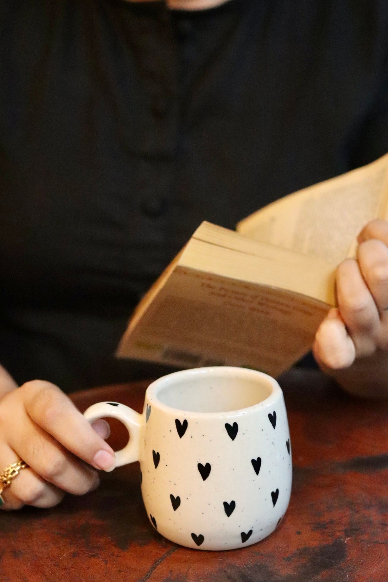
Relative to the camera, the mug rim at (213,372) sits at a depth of 52.2 cm.
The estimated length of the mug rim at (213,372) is 8.0 cm.
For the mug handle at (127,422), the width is 3.0 cm.
